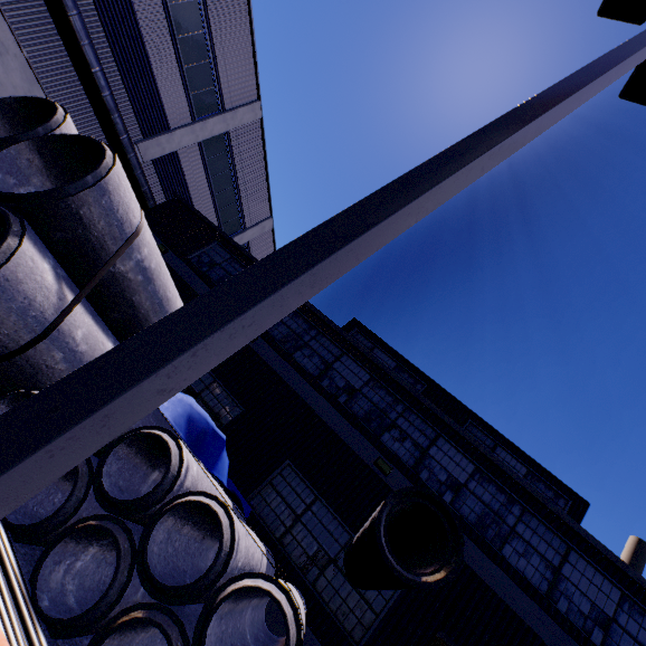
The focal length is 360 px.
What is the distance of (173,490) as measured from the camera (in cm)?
432

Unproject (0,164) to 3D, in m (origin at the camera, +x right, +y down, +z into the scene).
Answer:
(-5.34, -2.63, 5.82)

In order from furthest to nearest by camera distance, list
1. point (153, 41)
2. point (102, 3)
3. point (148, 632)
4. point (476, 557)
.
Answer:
point (153, 41) > point (102, 3) > point (476, 557) > point (148, 632)

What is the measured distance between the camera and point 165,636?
3453 mm

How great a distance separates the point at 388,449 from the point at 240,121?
19.0 m

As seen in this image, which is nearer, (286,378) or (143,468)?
(143,468)

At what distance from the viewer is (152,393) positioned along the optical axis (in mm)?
1138

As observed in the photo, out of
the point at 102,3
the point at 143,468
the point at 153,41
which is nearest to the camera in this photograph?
the point at 143,468

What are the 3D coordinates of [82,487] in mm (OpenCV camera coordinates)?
(-2836, 1935, 4245)

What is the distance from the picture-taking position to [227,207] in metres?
23.4

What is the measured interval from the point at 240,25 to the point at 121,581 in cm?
2186

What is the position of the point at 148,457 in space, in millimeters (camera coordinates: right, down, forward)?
(-2494, 1912, 5134)

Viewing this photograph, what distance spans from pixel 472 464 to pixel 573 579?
3.15 meters

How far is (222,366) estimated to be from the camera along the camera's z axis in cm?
1172

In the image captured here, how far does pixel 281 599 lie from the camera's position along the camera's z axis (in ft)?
12.0

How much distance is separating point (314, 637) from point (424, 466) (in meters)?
4.68

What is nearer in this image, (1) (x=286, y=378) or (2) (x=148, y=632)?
(2) (x=148, y=632)

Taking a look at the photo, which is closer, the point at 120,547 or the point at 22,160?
the point at 120,547

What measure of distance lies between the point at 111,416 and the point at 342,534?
31.5 ft

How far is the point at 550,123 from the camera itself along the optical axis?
244 cm

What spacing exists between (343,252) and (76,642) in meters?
5.06

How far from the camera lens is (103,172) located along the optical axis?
5.64m

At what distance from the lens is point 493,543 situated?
9129 mm
